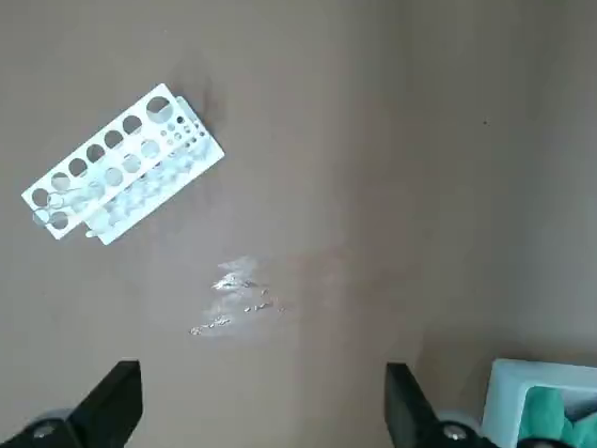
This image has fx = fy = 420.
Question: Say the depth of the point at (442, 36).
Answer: 22.2 inches

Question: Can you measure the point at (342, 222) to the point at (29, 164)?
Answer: 17.8 inches

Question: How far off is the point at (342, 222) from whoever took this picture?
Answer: 23.5 inches

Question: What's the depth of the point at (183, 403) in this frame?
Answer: 24.9 inches

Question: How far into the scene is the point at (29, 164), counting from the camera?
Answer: 22.6 inches

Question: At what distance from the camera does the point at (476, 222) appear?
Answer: 23.7 inches

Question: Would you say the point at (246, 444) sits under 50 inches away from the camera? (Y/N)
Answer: Y

